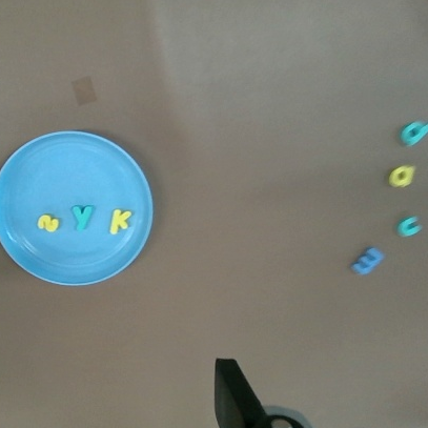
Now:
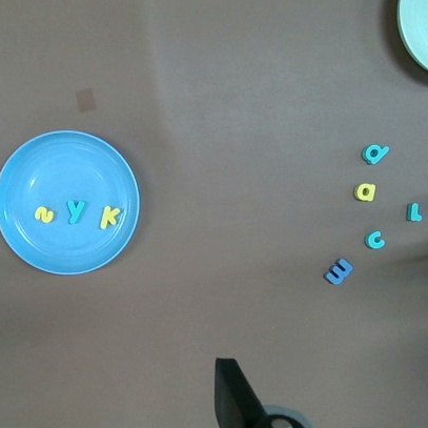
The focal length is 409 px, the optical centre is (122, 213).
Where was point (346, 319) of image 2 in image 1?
[373, 308]
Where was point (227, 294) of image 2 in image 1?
[248, 291]
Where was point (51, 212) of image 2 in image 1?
[55, 220]
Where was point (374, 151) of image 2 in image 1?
[415, 130]
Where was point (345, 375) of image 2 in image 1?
[369, 362]
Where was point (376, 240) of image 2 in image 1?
[411, 226]
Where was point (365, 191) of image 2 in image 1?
[401, 175]
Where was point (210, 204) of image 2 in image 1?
[230, 199]
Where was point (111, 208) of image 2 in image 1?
[122, 211]
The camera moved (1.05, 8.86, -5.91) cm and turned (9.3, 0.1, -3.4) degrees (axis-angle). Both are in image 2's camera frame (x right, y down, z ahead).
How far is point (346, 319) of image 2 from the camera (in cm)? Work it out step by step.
Match in image 1: (373, 308)
Lens distortion: small
Corrected for the turn = (373, 308) rotated by (-9.3, -0.1, 3.4) degrees = (378, 397)
Disparity in y = 397 - 319 = 78 px
Pixels from centre = 397 - 213 = 184 px
Depth = (focal length × move down - pixels from centre × move ahead) / disparity = (409 × 8.86 - 184 × (-5.91)) / 78 = (3623.74 - (-1087.44)) / 78 = 4711.18 / 78 = 60.4 cm
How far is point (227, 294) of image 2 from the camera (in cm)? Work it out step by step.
Match in image 1: (248, 291)
Lens distortion: small
Corrected for the turn = (248, 291) rotated by (-9.3, -0.1, 3.4) degrees = (246, 370)
Disparity in y = 370 - 294 = 76 px
Pixels from centre = 370 - 213 = 157 px
Depth = (focal length × move down - pixels from centre × move ahead) / disparity = (409 × 8.86 - 157 × (-5.91)) / 76 = (3623.74 - (-927.87)) / 76 = 4551.61 / 76 = 59.9 cm
